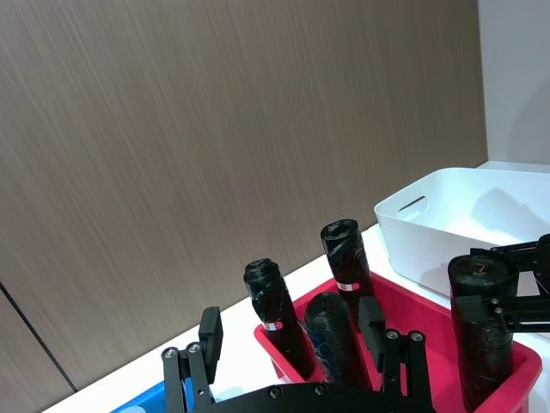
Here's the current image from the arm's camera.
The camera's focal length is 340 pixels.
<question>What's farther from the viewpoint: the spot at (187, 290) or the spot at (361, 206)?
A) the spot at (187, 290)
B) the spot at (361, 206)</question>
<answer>B</answer>
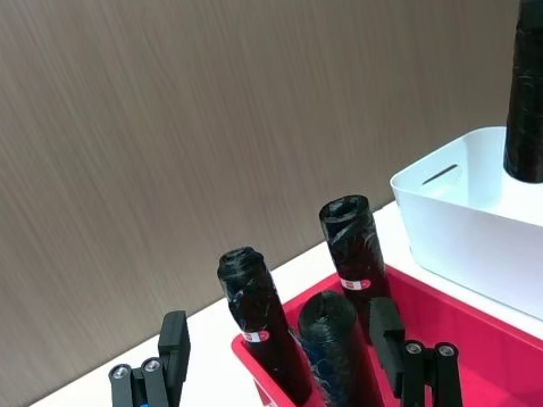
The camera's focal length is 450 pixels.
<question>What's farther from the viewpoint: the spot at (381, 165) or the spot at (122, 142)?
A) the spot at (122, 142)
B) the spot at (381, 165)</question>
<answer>B</answer>
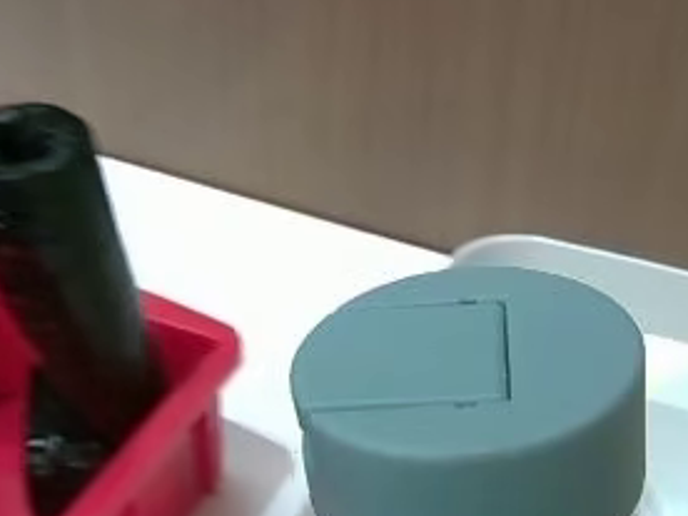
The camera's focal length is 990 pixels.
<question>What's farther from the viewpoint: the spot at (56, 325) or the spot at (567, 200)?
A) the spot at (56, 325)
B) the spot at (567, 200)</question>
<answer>B</answer>
